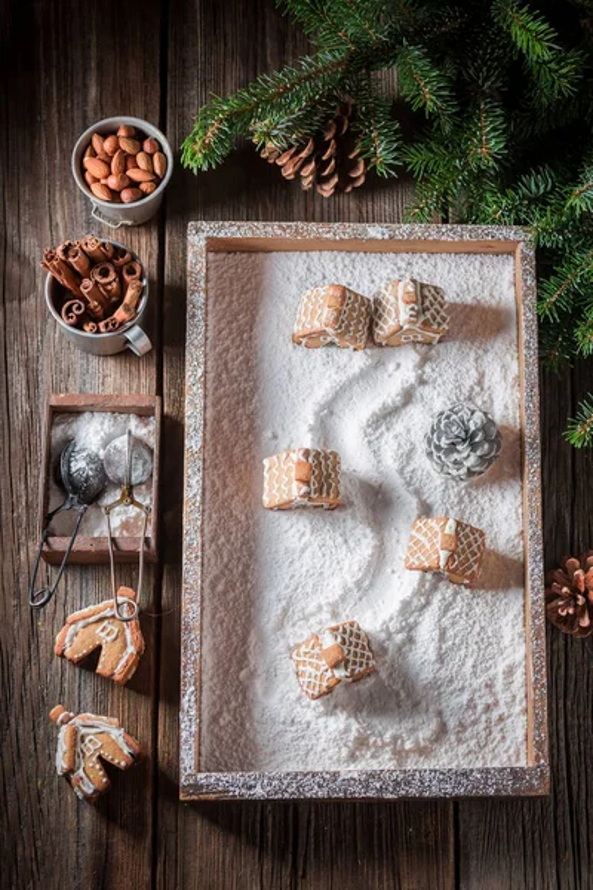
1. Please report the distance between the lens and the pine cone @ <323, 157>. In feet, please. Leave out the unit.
4.5
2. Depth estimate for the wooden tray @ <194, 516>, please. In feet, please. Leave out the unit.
4.1
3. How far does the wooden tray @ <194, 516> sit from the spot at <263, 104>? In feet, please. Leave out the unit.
1.1
